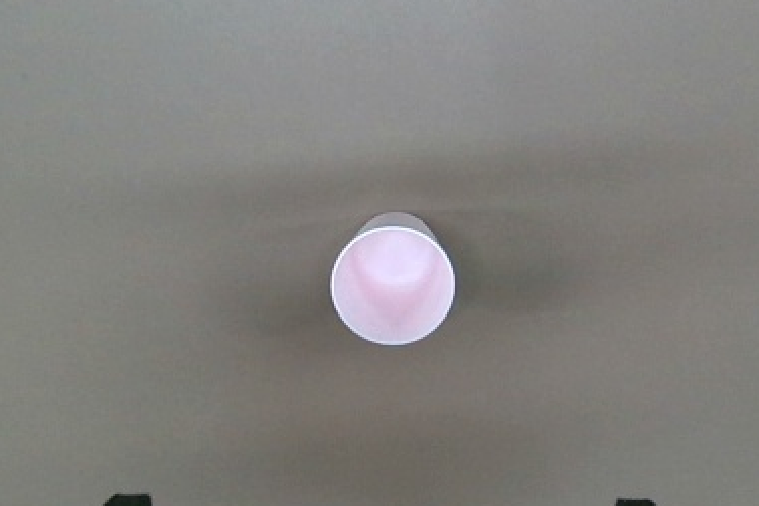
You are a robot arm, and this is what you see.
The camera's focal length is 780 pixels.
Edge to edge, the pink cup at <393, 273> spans 8 centimeters.
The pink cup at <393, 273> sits 50 centimeters from the camera.
